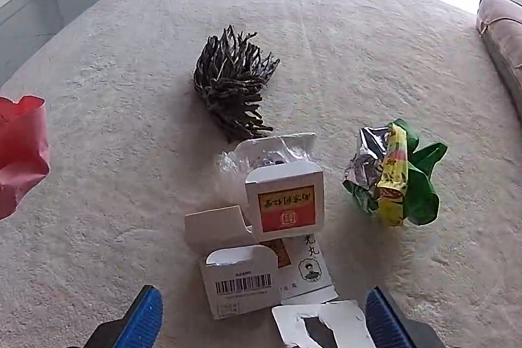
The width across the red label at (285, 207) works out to 34 mm.
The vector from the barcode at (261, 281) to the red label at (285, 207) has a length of 52 mm.
